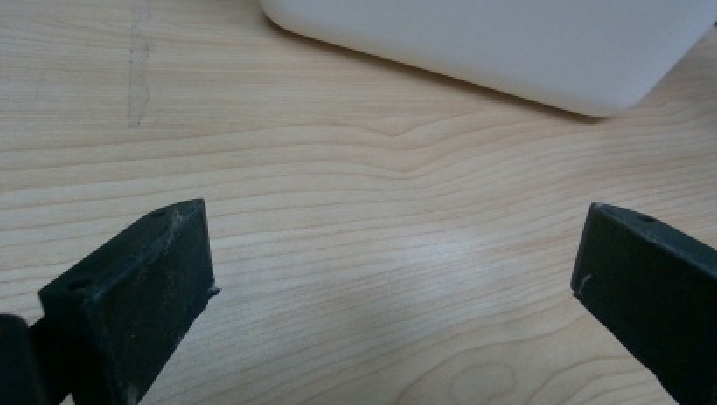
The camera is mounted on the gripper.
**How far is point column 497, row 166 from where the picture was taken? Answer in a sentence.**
Point column 497, row 166 sits about 19.4 cm away.

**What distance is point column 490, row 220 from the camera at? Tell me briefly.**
16.9 cm.

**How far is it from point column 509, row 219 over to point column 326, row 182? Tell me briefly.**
8.5 cm or so.

